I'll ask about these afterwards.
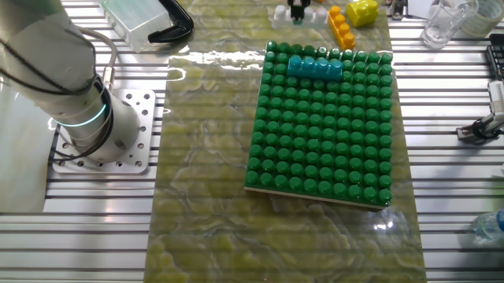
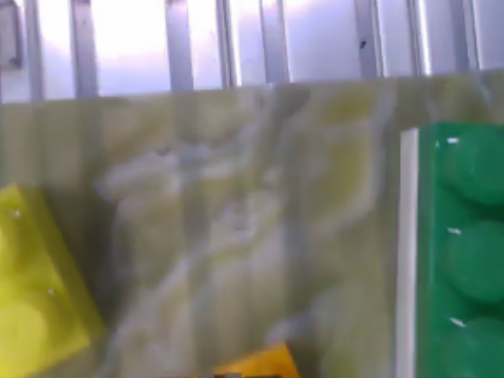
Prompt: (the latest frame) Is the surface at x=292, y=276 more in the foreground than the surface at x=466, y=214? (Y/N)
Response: N

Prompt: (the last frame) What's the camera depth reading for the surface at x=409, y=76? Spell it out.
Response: thirty-two centimetres

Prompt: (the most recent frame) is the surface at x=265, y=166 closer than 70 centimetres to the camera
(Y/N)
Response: Y

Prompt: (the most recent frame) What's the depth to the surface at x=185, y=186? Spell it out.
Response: thirty-two centimetres

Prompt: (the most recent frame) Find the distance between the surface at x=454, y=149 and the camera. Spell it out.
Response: twenty-six centimetres

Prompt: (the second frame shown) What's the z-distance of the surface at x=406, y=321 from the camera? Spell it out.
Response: thirty-one centimetres

